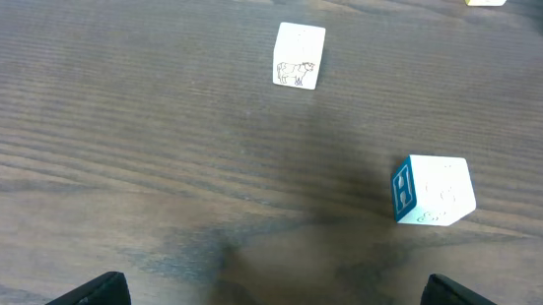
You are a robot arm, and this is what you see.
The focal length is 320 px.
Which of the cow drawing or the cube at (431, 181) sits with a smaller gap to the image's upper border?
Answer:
the cow drawing
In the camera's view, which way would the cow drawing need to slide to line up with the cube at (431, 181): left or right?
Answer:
right
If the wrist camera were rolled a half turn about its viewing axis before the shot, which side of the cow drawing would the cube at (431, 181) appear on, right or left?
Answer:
left
